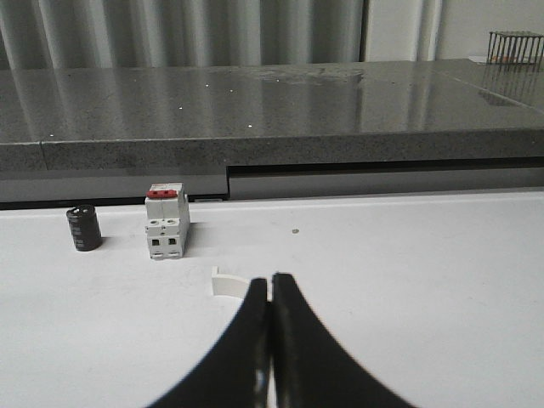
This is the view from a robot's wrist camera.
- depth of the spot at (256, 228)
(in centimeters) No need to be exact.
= 52
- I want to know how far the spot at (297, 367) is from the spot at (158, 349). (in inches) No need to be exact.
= 12
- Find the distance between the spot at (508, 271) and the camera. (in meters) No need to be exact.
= 0.44
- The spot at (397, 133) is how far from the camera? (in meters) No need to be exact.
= 0.55
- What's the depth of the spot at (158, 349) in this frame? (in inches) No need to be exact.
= 14
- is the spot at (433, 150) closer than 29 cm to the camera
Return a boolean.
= False
